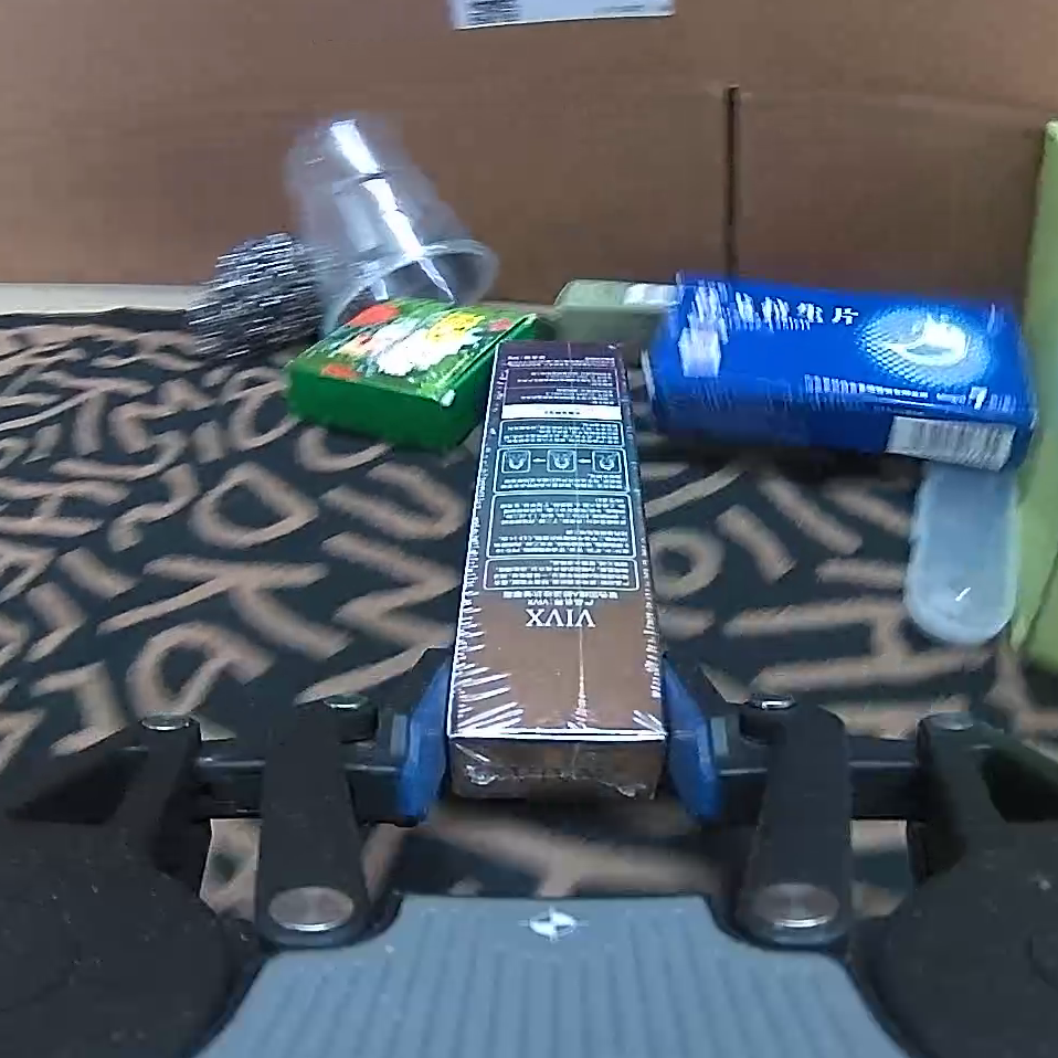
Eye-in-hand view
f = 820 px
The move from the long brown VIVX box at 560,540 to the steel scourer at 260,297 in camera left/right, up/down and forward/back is 112 mm left, 78 mm up and 137 mm forward.
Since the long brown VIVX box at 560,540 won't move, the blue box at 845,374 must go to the left in the image to meet it.
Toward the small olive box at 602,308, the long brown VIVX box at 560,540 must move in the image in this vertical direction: up.
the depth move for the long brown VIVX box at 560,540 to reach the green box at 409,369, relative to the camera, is farther
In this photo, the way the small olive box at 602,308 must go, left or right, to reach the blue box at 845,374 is right.
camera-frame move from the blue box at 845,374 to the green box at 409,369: 125 mm left, 5 mm up and 33 mm forward
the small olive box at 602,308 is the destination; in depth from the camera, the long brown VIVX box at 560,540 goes farther
